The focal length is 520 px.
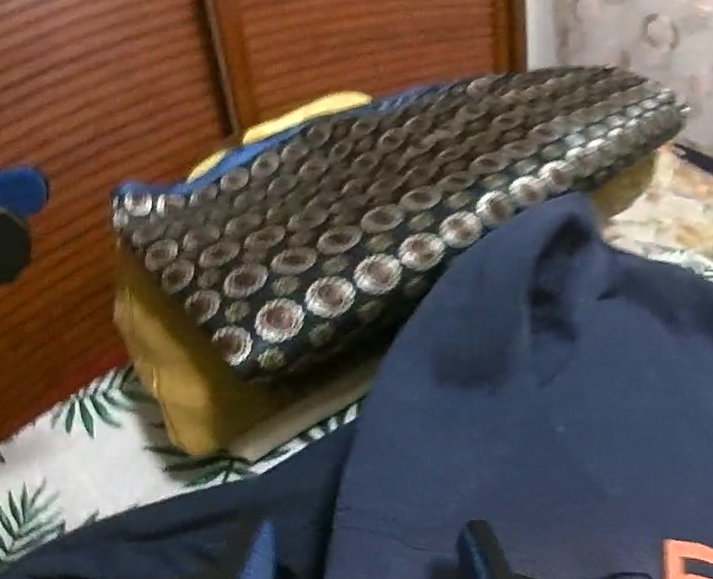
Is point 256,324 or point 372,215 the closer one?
point 256,324

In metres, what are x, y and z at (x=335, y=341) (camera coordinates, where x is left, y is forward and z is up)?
(0.007, 0.179, -0.018)

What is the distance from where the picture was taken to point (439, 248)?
19.3 centimetres

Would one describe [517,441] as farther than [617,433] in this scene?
No

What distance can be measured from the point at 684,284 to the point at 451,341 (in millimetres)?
149

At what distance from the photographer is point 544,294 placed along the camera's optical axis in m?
0.207

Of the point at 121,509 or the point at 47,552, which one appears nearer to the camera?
the point at 47,552

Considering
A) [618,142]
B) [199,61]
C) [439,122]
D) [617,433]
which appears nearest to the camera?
[617,433]

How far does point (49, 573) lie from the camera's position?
0.485 feet

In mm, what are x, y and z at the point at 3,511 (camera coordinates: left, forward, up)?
(171, 191, -96)

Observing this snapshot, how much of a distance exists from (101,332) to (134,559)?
2.250ft

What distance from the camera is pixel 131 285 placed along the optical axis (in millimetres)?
240

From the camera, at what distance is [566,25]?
1797 millimetres

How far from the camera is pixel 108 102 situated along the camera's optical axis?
651mm

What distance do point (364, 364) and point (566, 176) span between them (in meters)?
0.122

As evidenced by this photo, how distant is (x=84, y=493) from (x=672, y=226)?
1.014 meters

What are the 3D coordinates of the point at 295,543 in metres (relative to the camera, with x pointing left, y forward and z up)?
(0.020, 0.156, -0.082)

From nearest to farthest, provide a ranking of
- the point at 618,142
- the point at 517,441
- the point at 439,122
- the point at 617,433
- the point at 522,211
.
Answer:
the point at 517,441 < the point at 617,433 < the point at 522,211 < the point at 618,142 < the point at 439,122

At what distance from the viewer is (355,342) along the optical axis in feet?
0.615

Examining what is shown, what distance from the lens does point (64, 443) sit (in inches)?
8.75

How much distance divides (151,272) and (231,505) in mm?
104

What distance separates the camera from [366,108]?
31.9 cm

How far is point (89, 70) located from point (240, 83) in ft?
0.757
